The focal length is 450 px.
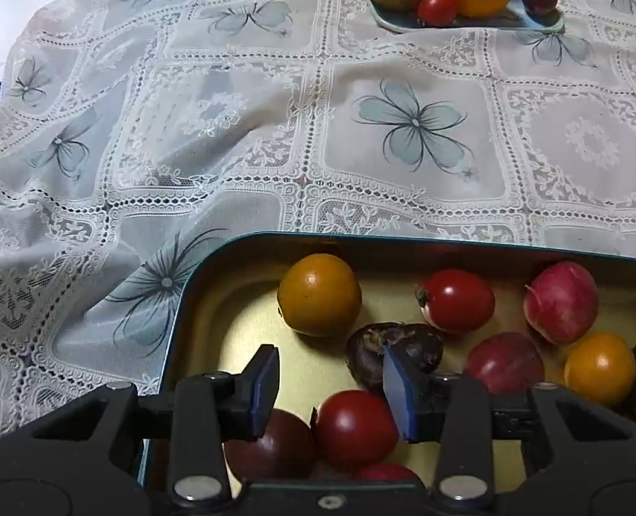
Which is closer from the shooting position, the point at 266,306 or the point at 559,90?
the point at 266,306

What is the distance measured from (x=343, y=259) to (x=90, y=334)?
14.0cm

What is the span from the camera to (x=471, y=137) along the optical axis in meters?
0.280

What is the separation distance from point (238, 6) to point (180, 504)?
1.269 feet

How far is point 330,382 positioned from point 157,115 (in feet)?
0.676

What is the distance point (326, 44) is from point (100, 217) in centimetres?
20.2

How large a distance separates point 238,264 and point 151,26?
298mm

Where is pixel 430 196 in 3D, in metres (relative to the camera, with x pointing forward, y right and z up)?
(0.260, 0.067, 0.037)

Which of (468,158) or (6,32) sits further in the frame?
(6,32)

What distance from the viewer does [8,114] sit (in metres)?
0.332

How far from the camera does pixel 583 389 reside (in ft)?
0.601

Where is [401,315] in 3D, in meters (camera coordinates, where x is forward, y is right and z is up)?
(0.225, 0.042, -0.029)

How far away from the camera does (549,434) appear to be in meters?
0.071

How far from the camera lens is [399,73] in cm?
29.3

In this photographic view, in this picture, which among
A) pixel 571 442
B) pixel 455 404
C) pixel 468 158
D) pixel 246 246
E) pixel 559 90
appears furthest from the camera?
pixel 559 90

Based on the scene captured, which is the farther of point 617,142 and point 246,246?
point 617,142

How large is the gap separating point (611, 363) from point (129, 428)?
0.203m

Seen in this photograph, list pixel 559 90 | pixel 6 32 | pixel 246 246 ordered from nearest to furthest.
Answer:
1. pixel 246 246
2. pixel 559 90
3. pixel 6 32

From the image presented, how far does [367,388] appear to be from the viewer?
0.608 feet

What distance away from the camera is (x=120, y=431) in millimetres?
77

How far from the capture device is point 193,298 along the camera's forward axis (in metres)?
0.207

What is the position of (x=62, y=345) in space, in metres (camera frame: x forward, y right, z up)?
(0.208, -0.136, -0.047)

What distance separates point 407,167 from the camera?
10.30 inches
